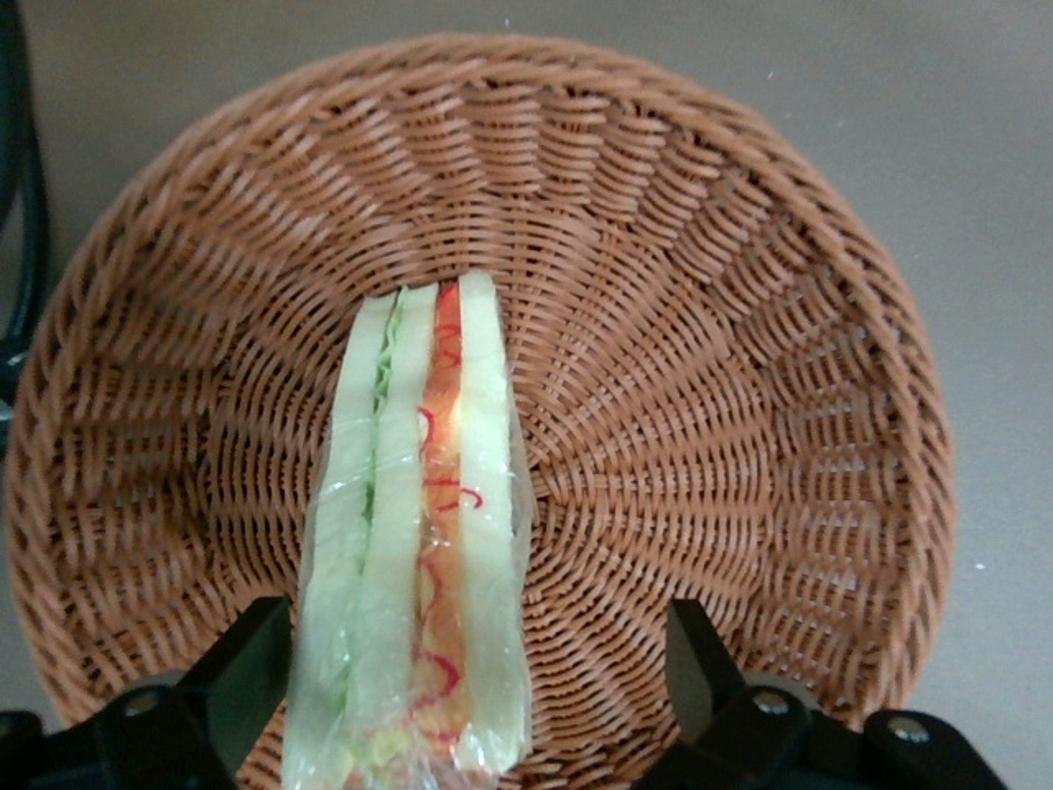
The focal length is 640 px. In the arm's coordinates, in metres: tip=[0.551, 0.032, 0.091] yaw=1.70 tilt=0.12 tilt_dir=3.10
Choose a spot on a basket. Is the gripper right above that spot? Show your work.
Basket: at (729, 402)
Where the gripper would land: (483, 607)
Error right in the image: about 0.088 m
Error up in the image: about 0.049 m
Image right, in the arm's axes = (cos(yaw), sin(yaw)) = (cos(1.70), sin(1.70)) = (-0.129, 0.992)
Image up, in the arm's axes = (-sin(yaw), cos(yaw)) = (-0.992, -0.129)
Move = error right * image right + error up * image up = 0.088 * (-0.129, 0.992) + 0.049 * (-0.992, -0.129) = (-0.060, 0.081) m
Target = tip + move = (0.551, 0.032) + (-0.060, 0.081) = (0.491, 0.113) m
Length of the move = sqrt((-0.060)^2 + 0.081^2) = 0.101 m
Lined up (within 0.02 m)? 0.101 >= 0.02, so no
